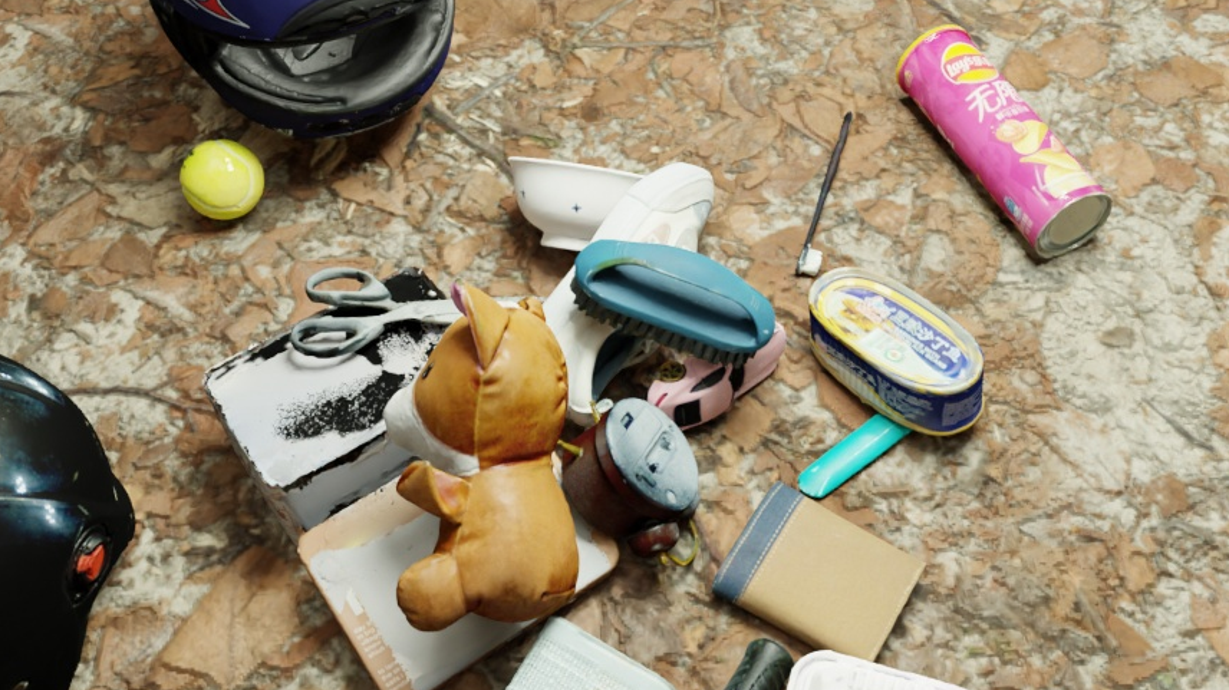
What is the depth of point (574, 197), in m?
0.994
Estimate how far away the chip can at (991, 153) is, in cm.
106.5
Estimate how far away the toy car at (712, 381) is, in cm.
94.0
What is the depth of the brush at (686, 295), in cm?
88.7
